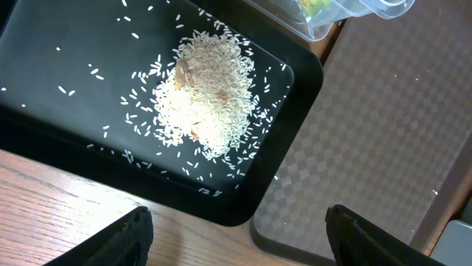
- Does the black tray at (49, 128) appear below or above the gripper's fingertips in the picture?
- above
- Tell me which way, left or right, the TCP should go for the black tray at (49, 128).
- left
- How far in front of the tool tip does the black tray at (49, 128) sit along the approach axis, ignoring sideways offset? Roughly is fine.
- 12cm
